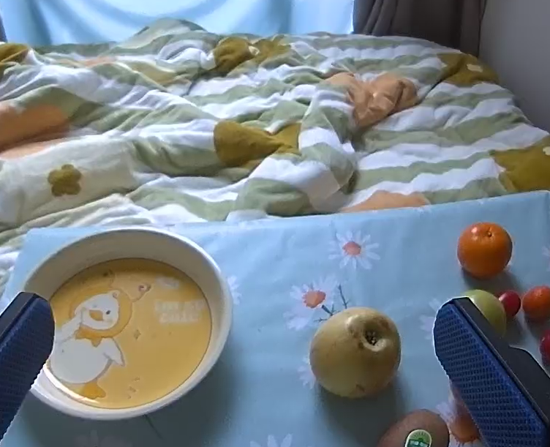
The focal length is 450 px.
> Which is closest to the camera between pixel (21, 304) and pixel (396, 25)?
pixel (21, 304)
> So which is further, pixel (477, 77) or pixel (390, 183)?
pixel (477, 77)
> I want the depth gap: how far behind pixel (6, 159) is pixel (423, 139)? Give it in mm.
161 millimetres
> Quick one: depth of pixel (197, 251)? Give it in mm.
407 millimetres
